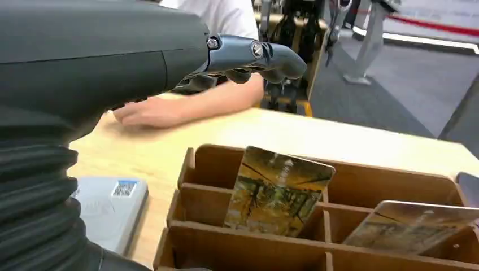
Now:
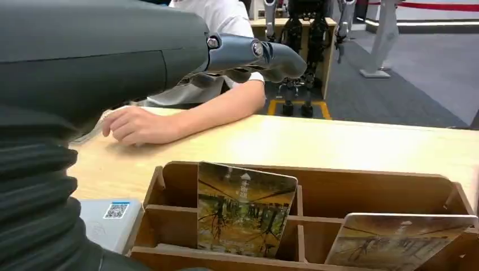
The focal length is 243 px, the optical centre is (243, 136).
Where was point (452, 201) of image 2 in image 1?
[451, 199]
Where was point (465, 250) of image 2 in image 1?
[459, 240]
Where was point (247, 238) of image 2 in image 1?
[274, 220]
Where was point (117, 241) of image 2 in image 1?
[126, 220]
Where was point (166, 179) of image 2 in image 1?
[196, 161]
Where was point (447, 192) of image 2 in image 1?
[447, 191]
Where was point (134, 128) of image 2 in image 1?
[136, 109]
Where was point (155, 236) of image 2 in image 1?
[183, 213]
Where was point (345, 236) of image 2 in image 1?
[371, 221]
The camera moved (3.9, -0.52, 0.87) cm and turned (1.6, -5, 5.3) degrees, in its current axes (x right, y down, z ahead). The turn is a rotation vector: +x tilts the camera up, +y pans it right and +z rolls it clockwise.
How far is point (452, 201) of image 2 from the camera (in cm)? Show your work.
In image 1: (451, 199)
Lens distortion: small
Without the rotation = (451, 199) rotated by (-1.6, 5, -5.3) degrees = (498, 190)
Parallax in x = 498 - 452 = 46 px
Pixels from centre = 498 - 243 = 255 px
Depth = (focal length * move right - pixels from centre * move ahead) / parallax = (243 * 3.9 - 255 * 0.87) / 46 = (947.7 - 221.85) / 46 = 725.85 / 46 = 15.8 cm
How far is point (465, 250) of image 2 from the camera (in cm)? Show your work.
In image 1: (459, 240)
Lens distortion: small
Without the rotation = (459, 240) rotated by (-1.6, 5, -5.3) degrees = (514, 234)
Parallax in x = 514 - 465 = 49 px
Pixels from centre = 514 - 243 = 271 px
Depth = (focal length * move right - pixels from centre * move ahead) / parallax = (243 * 3.9 - 271 * 0.87) / 49 = (947.7 - 235.77) / 49 = 711.93 / 49 = 14.5 cm
